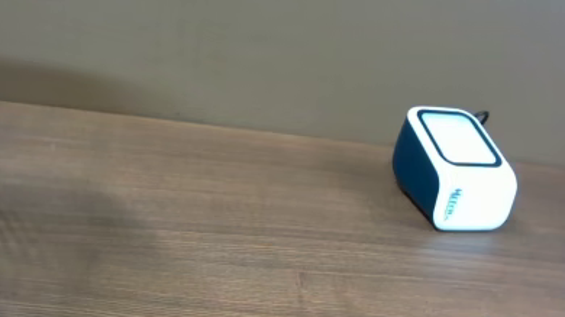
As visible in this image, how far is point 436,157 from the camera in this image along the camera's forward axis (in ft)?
1.588

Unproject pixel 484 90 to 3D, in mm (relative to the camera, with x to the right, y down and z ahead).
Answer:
(258, -87, 644)

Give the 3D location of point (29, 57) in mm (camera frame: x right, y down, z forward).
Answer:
(-316, -128, 560)

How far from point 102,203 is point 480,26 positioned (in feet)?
1.594

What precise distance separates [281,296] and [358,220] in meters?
0.147

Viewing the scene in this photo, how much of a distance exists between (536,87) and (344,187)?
12.10 inches

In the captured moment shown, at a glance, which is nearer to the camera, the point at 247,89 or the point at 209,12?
the point at 209,12

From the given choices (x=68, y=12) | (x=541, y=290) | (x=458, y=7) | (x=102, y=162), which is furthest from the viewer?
(x=458, y=7)

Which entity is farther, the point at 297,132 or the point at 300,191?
the point at 297,132

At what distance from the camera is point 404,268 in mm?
420

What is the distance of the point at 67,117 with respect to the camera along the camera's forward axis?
565 mm

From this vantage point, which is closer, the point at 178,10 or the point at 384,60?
the point at 178,10

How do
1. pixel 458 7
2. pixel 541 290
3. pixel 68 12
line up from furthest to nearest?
1. pixel 458 7
2. pixel 68 12
3. pixel 541 290

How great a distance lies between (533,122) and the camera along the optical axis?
2.209ft

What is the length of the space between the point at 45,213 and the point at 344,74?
393 millimetres

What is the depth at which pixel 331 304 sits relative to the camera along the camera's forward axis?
36.1 centimetres

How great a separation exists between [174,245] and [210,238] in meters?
0.034

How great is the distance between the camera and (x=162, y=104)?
23.96 inches

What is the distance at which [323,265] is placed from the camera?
40.2 centimetres

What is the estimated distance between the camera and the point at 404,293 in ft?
1.285

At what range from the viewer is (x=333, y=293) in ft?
1.226

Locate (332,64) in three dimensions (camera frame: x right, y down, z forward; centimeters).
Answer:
(6.1, -11.7, 60.7)

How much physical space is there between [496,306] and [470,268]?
47 mm
